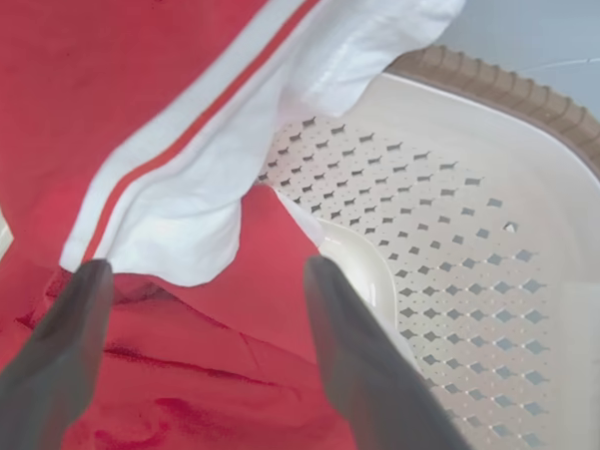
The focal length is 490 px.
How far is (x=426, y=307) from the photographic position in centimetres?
28.9

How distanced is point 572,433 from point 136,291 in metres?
0.190

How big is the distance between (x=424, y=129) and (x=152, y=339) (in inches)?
5.98

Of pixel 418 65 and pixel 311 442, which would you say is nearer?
pixel 418 65

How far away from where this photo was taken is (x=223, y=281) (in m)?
0.236

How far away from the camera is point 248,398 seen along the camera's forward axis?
0.245 m

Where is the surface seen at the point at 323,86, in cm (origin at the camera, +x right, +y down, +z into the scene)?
(0.8, -4.8, 17.7)

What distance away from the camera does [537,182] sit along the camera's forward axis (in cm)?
21.1

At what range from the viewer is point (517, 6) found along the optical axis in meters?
0.197

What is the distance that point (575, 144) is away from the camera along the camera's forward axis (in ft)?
0.642

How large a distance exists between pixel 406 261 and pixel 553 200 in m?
0.096

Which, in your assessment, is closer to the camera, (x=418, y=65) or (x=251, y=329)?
(x=418, y=65)

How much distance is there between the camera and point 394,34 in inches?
6.17

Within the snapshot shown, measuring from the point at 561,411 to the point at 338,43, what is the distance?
0.171 m

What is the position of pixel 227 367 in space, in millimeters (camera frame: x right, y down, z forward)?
(-36, 70, 237)

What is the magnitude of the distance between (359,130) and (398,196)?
54 millimetres

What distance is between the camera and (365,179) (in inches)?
9.90

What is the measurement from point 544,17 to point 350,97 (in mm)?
80

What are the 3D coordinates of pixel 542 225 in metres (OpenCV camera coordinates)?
(0.099, 0.000, 0.222)

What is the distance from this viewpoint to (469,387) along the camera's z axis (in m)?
0.257
